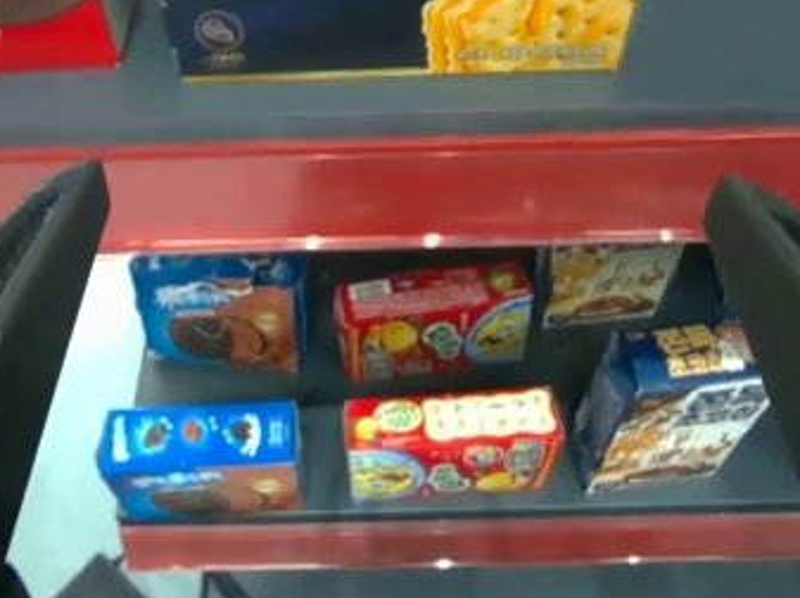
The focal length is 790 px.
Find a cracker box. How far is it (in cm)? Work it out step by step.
Location: (452, 442)
Endpoints: (348, 451), (561, 437)
Size in the image = √((561 - 348)² + (451 - 437)²) = 213 px
Actual size ≈ 14.3 cm
Depth = focal length × actual size / size in the image = 790 × 14.3 / 213 = 53.0 cm
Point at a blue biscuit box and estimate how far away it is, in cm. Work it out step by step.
Location: (193, 459)
Endpoints: (98, 466), (297, 457)
Size in the image = √((297 - 98)² + (466 - 457)²) = 199 px
Actual size ≈ 12.8 cm
Depth = focal length × actual size / size in the image = 790 × 12.8 / 199 = 50.8 cm
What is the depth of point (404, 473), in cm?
54.1
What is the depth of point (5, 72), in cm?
27.5
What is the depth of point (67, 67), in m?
0.27
